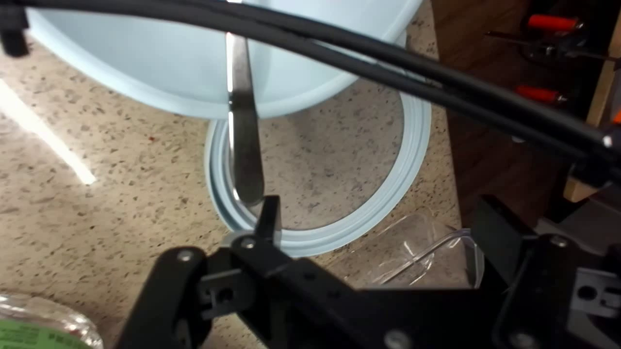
depth order the point at (356, 110) vs the metal spoon at (245, 131) - farther: the point at (356, 110)
the point at (64, 67) depth estimate: 7.3 inches
the point at (412, 328)/the point at (120, 178) closer to camera: the point at (412, 328)
